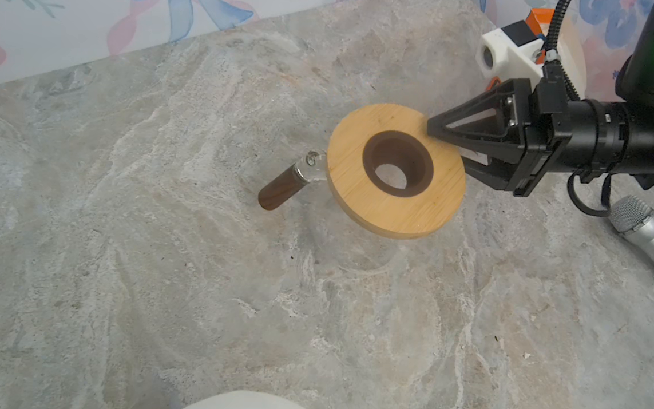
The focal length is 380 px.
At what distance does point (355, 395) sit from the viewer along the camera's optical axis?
343mm

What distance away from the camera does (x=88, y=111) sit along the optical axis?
0.434 metres

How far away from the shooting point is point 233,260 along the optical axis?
384 millimetres

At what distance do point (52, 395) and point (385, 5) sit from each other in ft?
2.045

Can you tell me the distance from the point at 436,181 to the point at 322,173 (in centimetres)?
9.6

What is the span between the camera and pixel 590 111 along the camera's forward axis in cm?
29.4

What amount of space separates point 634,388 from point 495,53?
37.4 cm

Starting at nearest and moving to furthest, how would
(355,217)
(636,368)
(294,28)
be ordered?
(355,217) → (636,368) → (294,28)

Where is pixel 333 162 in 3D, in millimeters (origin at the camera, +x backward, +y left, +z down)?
(-308, -7, -31)

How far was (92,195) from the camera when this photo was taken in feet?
1.282

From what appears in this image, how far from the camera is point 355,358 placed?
35.8cm

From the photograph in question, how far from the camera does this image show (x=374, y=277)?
39.9cm

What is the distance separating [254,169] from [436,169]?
0.677ft

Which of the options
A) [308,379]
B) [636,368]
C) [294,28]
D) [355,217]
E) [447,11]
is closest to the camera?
[355,217]

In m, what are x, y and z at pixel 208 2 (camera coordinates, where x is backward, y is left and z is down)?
(-0.515, 0.148, -0.239)

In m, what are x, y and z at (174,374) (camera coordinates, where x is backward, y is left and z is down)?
(-0.329, 0.124, 0.133)

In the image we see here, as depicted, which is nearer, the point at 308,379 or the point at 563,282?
the point at 308,379

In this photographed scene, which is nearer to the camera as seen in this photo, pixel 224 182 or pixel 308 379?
pixel 308 379

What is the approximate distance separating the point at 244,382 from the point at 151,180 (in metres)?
0.210

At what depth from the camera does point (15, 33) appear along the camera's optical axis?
1.386 ft

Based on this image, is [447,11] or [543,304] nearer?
[543,304]

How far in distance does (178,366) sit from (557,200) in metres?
0.489

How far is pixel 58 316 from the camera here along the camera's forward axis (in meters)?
0.336
